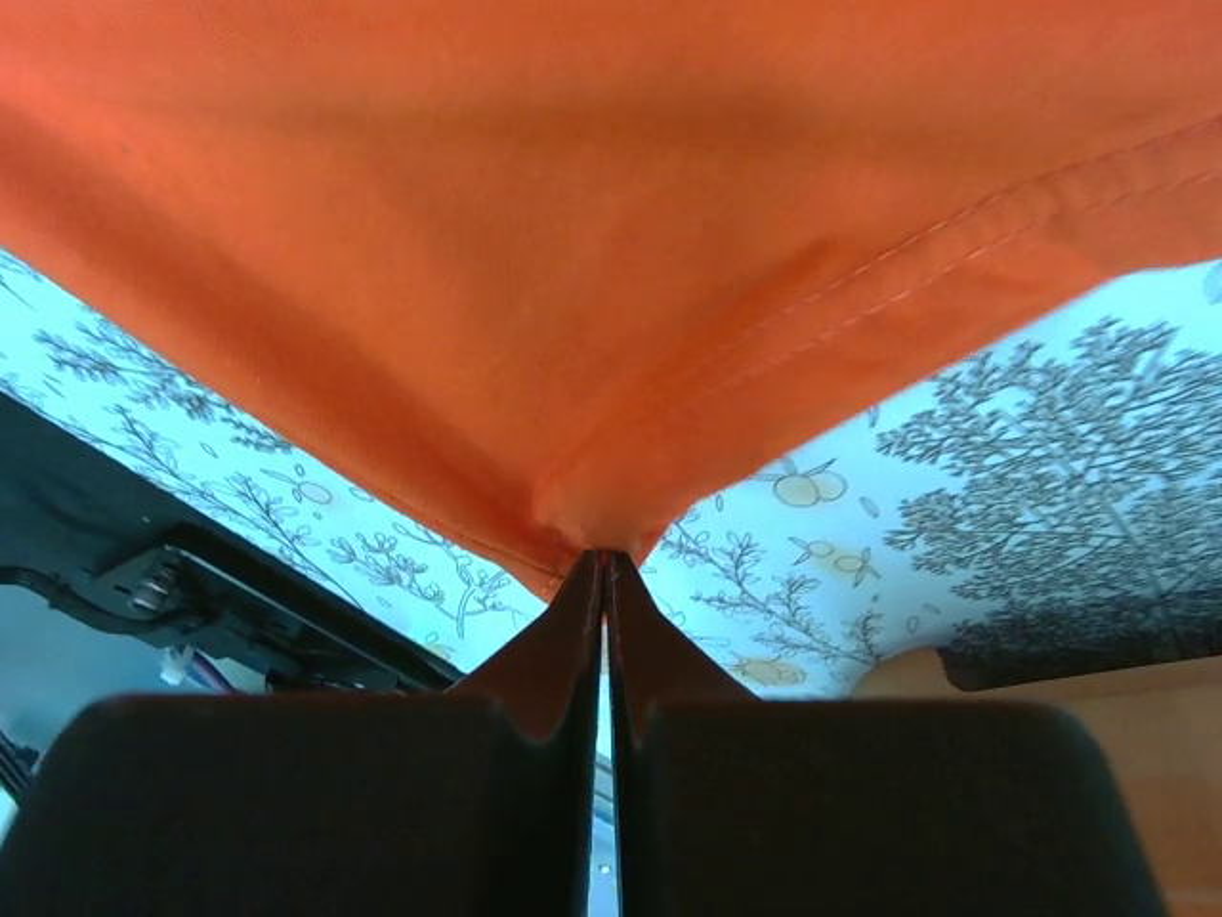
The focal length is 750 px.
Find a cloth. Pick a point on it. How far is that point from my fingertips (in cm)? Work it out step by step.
Where the fingertips would meet: at (604, 563), depth ≈ 14.9 cm
Cloth: at (545, 262), depth ≈ 12.6 cm
Ahead = object depth − fingertip depth = 12.6 − 14.9 = -2.3 cm
Right of the fingertips ≈ -1.0 cm
Down from the fingertips ≈ -5.3 cm
Straight-line distance = √(ahead² + right² + down²) = √((-2.3)² + (-1.0)² + (-5.3)²) = 5.9 cm
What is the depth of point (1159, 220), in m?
0.10
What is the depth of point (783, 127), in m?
0.10
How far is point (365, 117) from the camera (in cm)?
11.1
